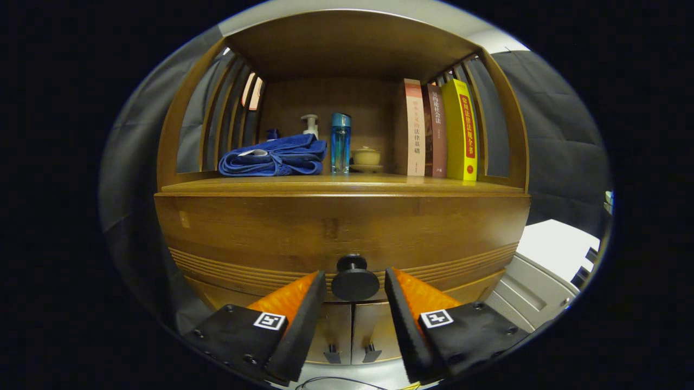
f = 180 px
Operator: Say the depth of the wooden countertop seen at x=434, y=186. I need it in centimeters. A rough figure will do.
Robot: Approximately 18 cm
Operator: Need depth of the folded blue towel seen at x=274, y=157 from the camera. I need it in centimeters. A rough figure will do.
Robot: Approximately 26 cm
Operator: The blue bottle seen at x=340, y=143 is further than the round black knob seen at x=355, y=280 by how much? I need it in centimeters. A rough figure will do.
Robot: Approximately 35 cm
